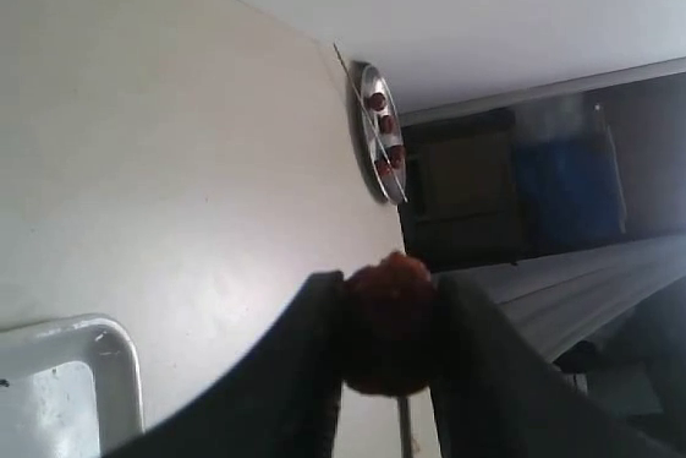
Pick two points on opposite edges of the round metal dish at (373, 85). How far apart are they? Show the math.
Real size ≈ 20.0 cm
Edges: (368, 65), (396, 203)
Size in pixels = √((396 − 368)² + (203 − 65)²) = 141 px
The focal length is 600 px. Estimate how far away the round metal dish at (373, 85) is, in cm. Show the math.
Distance = focal length × real size ÷ size in pixels = 600 × 20.0 ÷ 141 = 85.1 cm
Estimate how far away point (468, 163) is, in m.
3.51
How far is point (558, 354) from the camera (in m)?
2.20
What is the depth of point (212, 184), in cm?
41.7
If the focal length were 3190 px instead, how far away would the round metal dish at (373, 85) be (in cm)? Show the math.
Distance = focal length × real size ÷ size in pixels = 3190 × 20.0 ÷ 141 = 452.5 cm
